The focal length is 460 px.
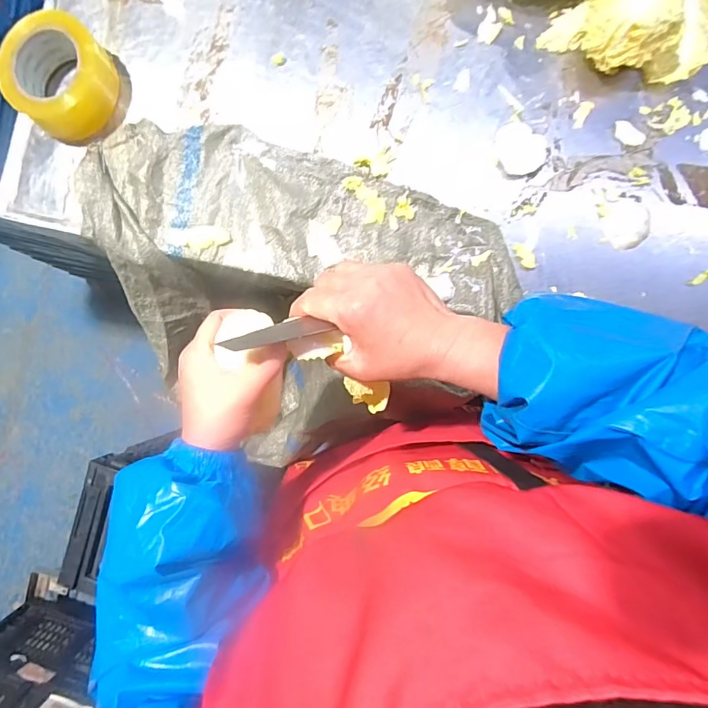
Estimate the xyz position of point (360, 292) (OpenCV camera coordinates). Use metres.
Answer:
(0.002, -0.044, 0.334)

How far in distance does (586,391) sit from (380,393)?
0.170 meters

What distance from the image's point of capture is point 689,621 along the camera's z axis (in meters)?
0.186

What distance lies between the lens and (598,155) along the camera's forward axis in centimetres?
51.2

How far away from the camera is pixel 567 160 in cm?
51.3

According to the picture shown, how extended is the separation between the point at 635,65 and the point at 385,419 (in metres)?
0.420

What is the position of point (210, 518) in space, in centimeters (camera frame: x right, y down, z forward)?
(-9.8, 11.1, 29.6)

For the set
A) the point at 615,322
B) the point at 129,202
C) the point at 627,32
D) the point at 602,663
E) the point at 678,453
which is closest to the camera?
the point at 602,663

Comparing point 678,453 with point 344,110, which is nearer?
point 678,453

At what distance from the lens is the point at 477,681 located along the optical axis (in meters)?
0.163

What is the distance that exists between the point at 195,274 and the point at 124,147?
0.536ft

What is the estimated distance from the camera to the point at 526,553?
22.0 centimetres

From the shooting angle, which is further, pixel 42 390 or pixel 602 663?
pixel 42 390

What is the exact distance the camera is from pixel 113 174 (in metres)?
0.503

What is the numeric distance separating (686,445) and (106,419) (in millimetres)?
1382

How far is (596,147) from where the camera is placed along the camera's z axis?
51.1 cm

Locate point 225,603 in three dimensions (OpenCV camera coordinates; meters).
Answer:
(-0.093, 0.177, 0.314)

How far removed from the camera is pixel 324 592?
0.784 ft

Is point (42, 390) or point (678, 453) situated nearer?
point (678, 453)

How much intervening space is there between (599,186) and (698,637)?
44.8 cm

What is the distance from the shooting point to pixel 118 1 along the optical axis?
1.669ft

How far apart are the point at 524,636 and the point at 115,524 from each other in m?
0.261

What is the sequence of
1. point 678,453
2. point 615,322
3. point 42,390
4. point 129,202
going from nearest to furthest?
point 678,453 → point 615,322 → point 129,202 → point 42,390
